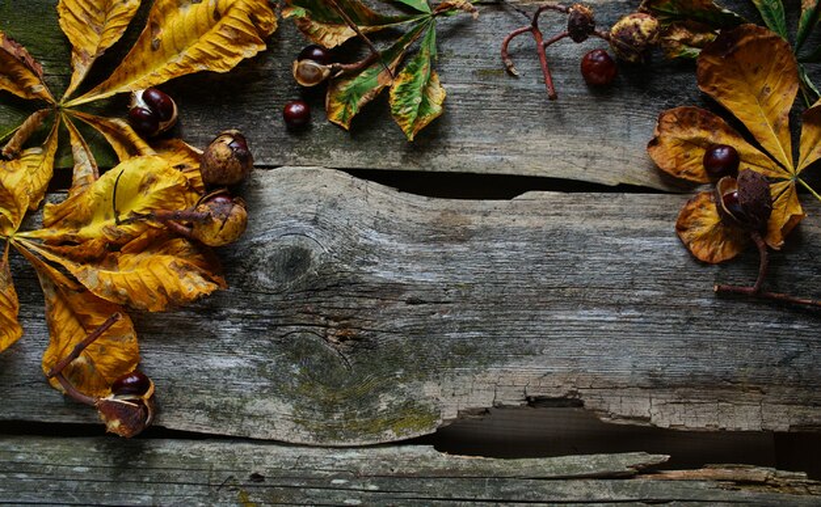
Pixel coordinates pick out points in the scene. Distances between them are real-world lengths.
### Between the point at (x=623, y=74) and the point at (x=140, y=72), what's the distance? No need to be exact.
Around 38 cm.

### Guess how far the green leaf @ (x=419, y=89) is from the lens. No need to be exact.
Around 100 cm.

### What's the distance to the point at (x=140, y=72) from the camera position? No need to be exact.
Around 100 cm.

